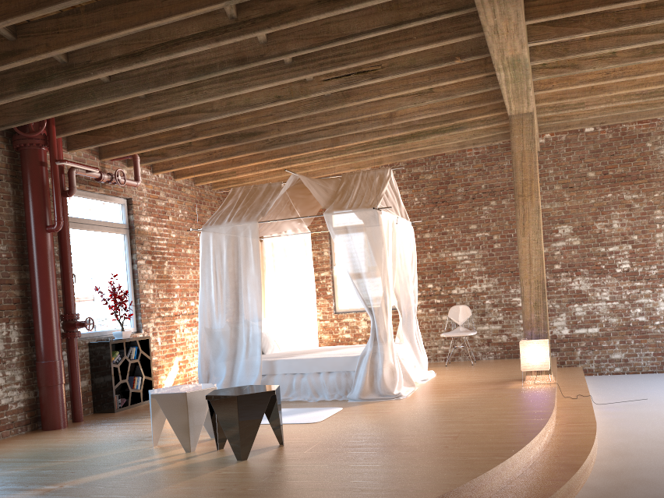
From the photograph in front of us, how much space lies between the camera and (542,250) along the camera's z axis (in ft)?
26.1

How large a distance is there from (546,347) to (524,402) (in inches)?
46.4

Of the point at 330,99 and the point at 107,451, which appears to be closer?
the point at 107,451

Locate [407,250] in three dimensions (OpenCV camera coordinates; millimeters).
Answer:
(981, 24, 8899)

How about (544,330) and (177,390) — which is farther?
(544,330)

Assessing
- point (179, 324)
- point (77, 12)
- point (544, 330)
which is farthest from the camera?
point (179, 324)

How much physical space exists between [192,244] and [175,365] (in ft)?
6.39

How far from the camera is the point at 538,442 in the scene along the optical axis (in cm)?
508

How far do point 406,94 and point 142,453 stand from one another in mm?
4965

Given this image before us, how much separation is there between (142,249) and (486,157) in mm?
5353

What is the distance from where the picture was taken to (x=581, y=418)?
20.9ft

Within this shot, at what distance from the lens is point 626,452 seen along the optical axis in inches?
218

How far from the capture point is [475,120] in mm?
9653

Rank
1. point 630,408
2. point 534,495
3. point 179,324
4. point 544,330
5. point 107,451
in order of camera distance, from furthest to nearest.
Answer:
point 179,324 → point 544,330 → point 630,408 → point 107,451 → point 534,495

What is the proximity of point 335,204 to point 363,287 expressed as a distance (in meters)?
1.03

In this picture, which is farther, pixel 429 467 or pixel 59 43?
pixel 59 43

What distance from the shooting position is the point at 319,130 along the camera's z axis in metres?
9.11

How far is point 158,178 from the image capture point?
10.0 metres

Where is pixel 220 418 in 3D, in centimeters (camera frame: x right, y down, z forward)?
(-83, 127, 509)

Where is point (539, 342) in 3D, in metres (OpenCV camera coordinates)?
(2.32, 1.04, 7.55)

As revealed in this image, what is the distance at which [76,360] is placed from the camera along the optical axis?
7.54 m

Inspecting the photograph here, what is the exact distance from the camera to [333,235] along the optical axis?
783 centimetres

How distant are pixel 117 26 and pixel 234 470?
3.35 metres
